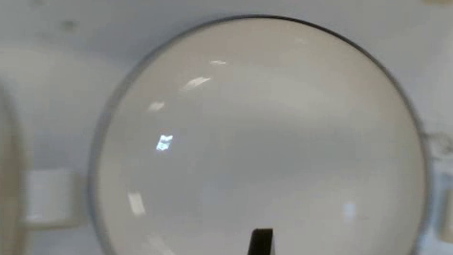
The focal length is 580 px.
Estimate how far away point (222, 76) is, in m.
0.34
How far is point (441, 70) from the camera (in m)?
0.36
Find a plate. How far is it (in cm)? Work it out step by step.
Pixel: (257, 121)
Endpoints: (95, 143), (427, 184)
Size in the image = sqrt((427 - 95)**2 + (184 - 143)**2) = 335 px
True size ~ 18.8 cm
Distance = focal length * true size / size in the image = 580 * 18.8 / 335 = 32.5 cm
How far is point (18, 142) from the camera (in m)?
0.35
